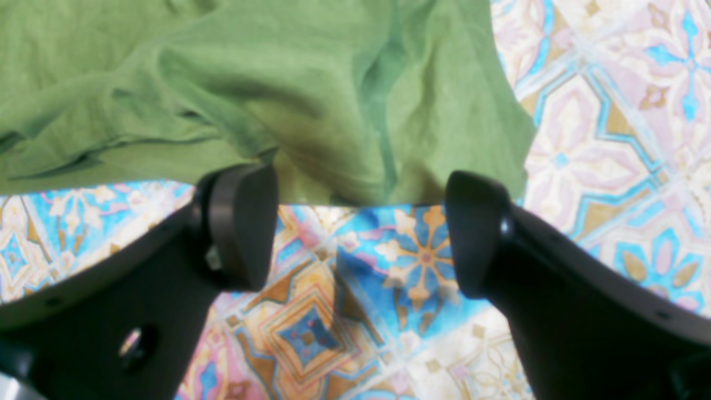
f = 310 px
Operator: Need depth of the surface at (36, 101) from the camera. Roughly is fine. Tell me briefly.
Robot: I'd say 19 cm.
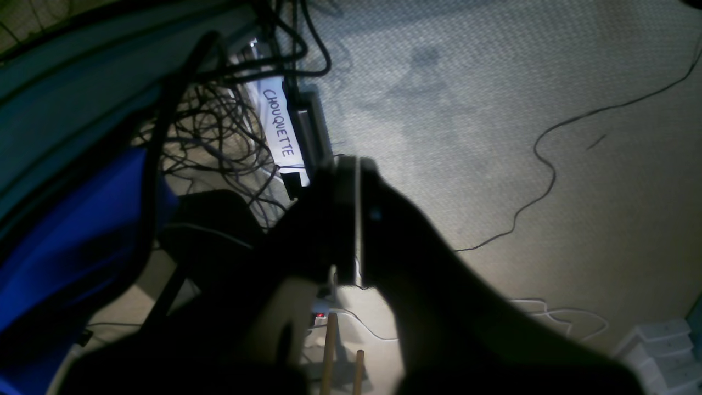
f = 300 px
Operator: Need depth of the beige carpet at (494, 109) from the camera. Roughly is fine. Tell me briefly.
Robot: I'd say 58 cm.
